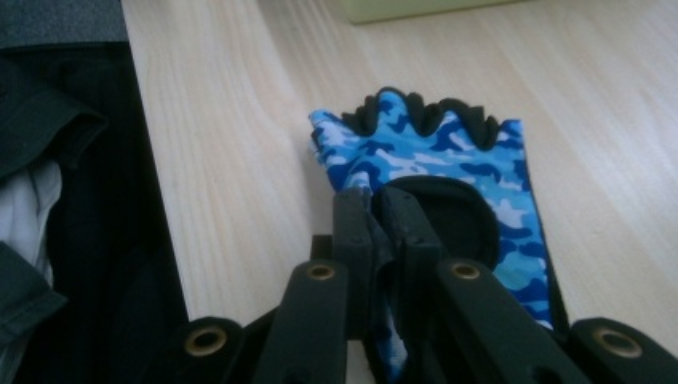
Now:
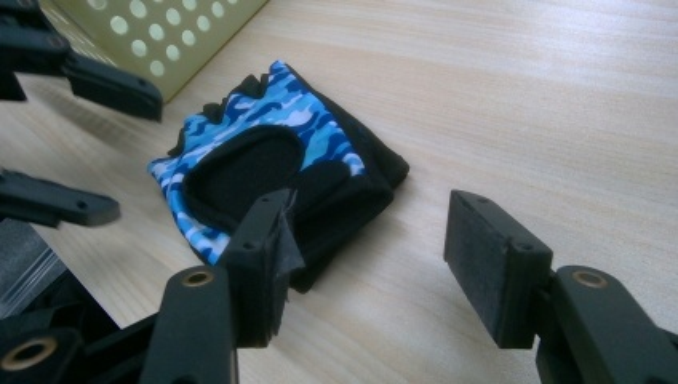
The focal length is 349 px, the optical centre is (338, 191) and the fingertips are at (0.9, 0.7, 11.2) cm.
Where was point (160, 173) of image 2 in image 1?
[333, 141]
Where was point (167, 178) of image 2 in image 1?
[341, 156]
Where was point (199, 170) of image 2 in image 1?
[389, 191]
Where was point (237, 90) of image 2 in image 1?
[458, 112]
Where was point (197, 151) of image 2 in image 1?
[391, 157]
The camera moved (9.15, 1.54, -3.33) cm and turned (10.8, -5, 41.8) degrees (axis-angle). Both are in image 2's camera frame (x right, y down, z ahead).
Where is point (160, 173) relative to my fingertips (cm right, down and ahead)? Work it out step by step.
Same point in image 1: (333, 141)
Lens distortion: small
Without the rotation = (333, 141) rotated by (-10.8, 5, -41.8) degrees = (352, 207)
Parallax in x = 352 - 160 = 192 px
Pixels from centre = 352 - 338 = 14 px
Depth = (focal length * move right - pixels from centre * move ahead) / parallax = (349 * 9.15 - 14 * (-3.33)) / 192 = (3193.35 - (-46.62)) / 192 = 3239.97 / 192 = 16.9 cm
Right of the camera = (x - centre x) * depth / focal length = (160 - 338) * 16.9 / 349 = -8.6 cm
Down from the camera = (y - centre y) * depth / focal length = (173 - 191) * 16.9 / 349 = -0.9 cm
Offset = (right, down, depth) - fingertips = (-8.6, -0.9, 16.9) - (0.9, 0.7, 11.2) = (-9.5, -1.6, 5.7) cm
Is that point where the fingertips would close? no
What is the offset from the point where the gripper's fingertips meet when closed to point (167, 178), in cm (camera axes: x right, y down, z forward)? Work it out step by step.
Same point in image 1: (341, 156)
Lens distortion: small
Without the rotation = (341, 156) rotated by (-10.8, 5, -41.8) degrees = (368, 213)
Parallax in x = 368 - 167 = 201 px
Pixels from centre = 368 - 338 = 30 px
Depth = (focal length * move right - pixels from centre * move ahead) / parallax = (349 * 9.15 - 30 * (-3.33)) / 201 = (3193.35 - (-99.9)) / 201 = 3293.25 / 201 = 16.4 cm
Right of the camera = (x - centre x) * depth / focal length = (167 - 338) * 16.4 / 349 = -8.0 cm
Down from the camera = (y - centre y) * depth / focal length = (178 - 191) * 16.4 / 349 = -0.6 cm
Offset = (right, down, depth) - fingertips = (-8.0, -0.6, 16.4) - (0.9, 0.7, 11.2) = (-8.9, -1.3, 5.2) cm
Is that point where the fingertips would close? no
